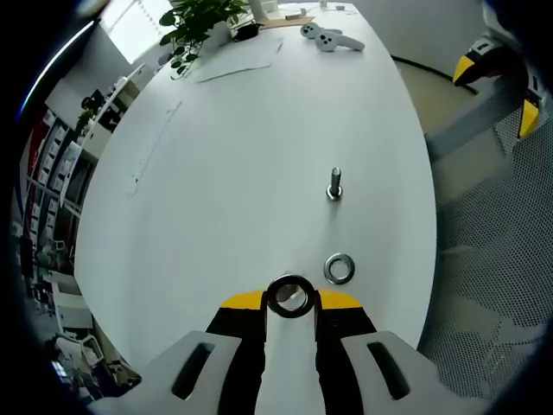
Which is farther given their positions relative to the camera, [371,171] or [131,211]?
[131,211]

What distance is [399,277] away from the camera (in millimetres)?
183

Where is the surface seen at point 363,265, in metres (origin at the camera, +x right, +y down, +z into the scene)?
(0.090, 0.066, 0.197)

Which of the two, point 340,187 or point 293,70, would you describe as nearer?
point 340,187

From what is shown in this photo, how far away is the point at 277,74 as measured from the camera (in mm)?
338

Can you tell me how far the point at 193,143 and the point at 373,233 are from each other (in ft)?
1.159

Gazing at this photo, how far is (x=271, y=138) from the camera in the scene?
0.276 meters

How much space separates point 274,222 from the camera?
0.768 feet

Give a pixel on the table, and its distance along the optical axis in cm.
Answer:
(215, 173), 27.7 cm

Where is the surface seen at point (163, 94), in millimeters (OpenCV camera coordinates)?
(-465, -433, 461)

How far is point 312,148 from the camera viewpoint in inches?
10.09

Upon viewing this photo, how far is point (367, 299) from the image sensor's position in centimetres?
18.4

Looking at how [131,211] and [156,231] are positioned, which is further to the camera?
[131,211]

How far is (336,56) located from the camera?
336 mm

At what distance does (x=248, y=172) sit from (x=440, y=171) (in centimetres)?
30.4

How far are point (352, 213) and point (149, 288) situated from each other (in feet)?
1.187

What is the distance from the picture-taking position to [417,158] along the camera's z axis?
0.220m

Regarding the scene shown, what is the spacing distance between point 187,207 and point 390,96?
0.428 meters
